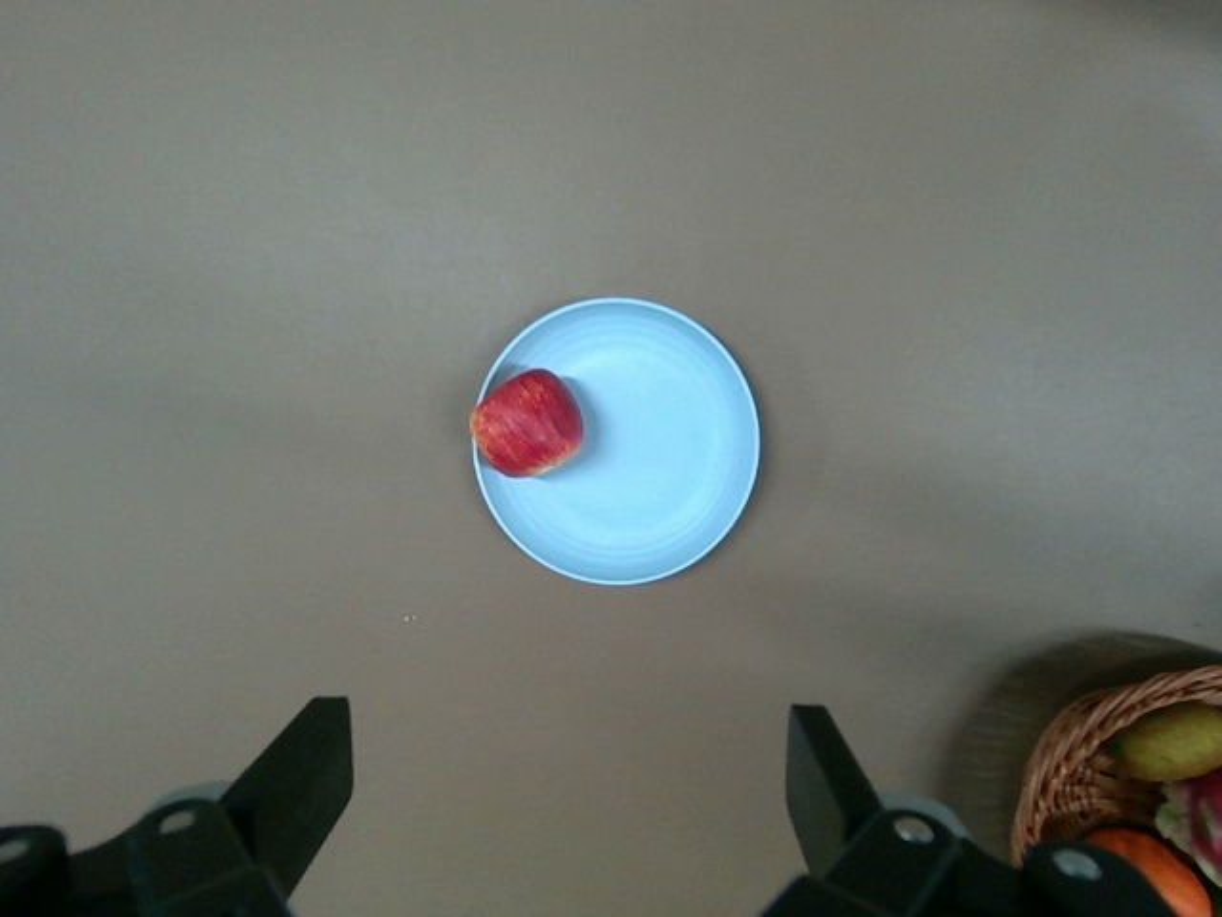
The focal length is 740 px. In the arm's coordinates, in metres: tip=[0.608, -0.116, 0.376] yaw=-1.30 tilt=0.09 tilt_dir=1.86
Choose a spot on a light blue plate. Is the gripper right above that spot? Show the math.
Light blue plate: pixel (655, 488)
Where the gripper would land: (649, 506)
Error right in the image ≈ 0.006 m
Error up in the image ≈ 0.013 m
Image right, in the arm's axes = (cos(yaw), sin(yaw)) = (cos(-1.30), sin(-1.30)) = (0.267, -0.964)
Image up, in the arm's axes = (-sin(yaw), cos(yaw)) = (0.964, 0.267)
Move = error right × image right + error up × image up = 0.006 × (0.267, -0.964) + 0.013 × (0.964, 0.267) = (0.014, -0.002) m
New position = tip + move = (0.608, -0.116) + (0.014, -0.002) = (0.622, -0.118) m
Distance to move = √(0.014² + (-0.002)²) = 0.014 m
Lined up (within 0.02 m)? 0.014 < 0.02, so yes
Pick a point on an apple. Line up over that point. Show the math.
Apple: pixel (527, 428)
Where the gripper would land: (649, 506)
Error right in the image ≈ -0.073 m
Error up in the image ≈ 0.060 m
Image right, in the arm's axes = (cos(yaw), sin(yaw)) = (cos(-1.30), sin(-1.30)) = (0.267, -0.964)
Image up, in the arm's axes = (-sin(yaw), cos(yaw)) = (0.964, 0.267)
Move = error right × image right + error up × image up = -0.073 × (0.267, -0.964) + 0.060 × (0.964, 0.267) = (0.038, 0.086) m
New position = tip + move = (0.608, -0.116) + (0.038, 0.086) = (0.646, -0.030) m
Distance to move = √(0.038² + 0.086²) = 0.094 m
Lined up before the move (within 0.02 m)? 0.094 ≥ 0.02, so no
